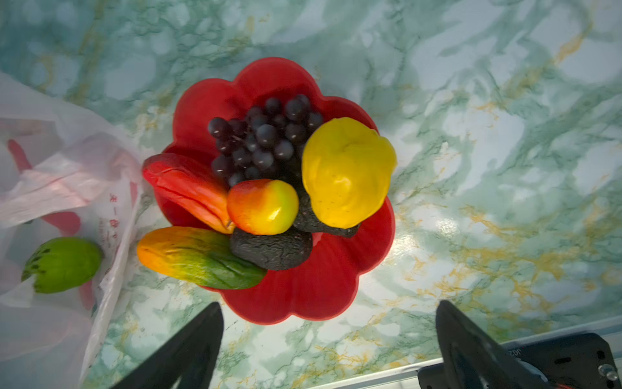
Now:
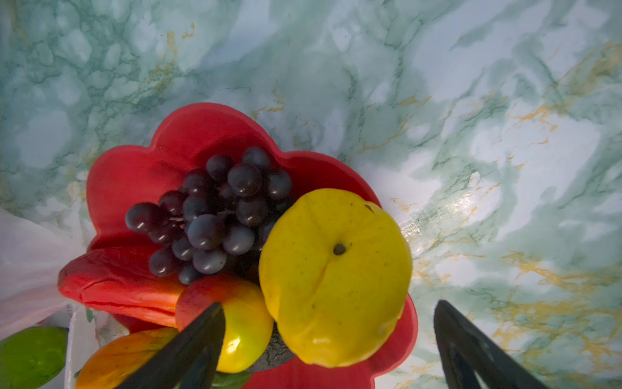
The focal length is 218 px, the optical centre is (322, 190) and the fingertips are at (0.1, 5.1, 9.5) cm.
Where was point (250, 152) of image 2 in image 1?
[298, 96]
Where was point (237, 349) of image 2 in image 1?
[275, 218]
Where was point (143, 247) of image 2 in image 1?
[200, 160]
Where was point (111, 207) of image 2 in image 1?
[187, 125]
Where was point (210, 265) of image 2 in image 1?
[264, 161]
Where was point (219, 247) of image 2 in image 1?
[271, 150]
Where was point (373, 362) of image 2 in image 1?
[358, 263]
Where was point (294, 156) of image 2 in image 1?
[331, 100]
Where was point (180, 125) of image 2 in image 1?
[258, 70]
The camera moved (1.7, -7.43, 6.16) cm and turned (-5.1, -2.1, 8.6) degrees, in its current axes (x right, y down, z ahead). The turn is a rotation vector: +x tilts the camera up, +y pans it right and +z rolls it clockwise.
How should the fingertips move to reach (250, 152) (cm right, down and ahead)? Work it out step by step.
Same point in image 1: (298, 96)
Lens distortion: small, but non-square pixels can throw off triangulation
Estimated depth: about 12.5 cm
Right of the camera = (x - centre x) * depth / focal length = (250 - 322) * 12.5 / 218 = -4.1 cm
Down from the camera = (y - centre y) * depth / focal length = (152 - 190) * 12.5 / 218 = -2.2 cm
Offset = (right, down, depth) - fingertips = (-4.1, -2.2, 12.5) - (0.1, 5.1, 9.5) = (-4.2, -7.3, 3.0) cm
Between the fingers? no
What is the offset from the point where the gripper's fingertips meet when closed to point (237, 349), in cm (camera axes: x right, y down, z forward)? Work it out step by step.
Same point in image 1: (275, 218)
Lens distortion: small
Corrected for the turn = (275, 218) rotated by (5.1, 2.1, -8.6) degrees = (287, 204)
Shift in y = 204 - 349 = -145 px
Pixels from centre = 204 - 190 = 14 px
Depth = (focal length * move down - pixels from centre * move ahead) / shift = (218 * (-7.43) - 14 * 6.16) / (-145) = (-1619.74 - 86.24) / (-145) = -1705.98 / (-145) = 11.8 cm
Right of the camera: about -4.6 cm
Down from the camera: about 8.0 cm
Offset = (right, down, depth) - fingertips = (-4.6, 8.0, 11.8) - (0.1, 5.1, 9.5) = (-4.7, 2.9, 2.3) cm
Between the fingers? no
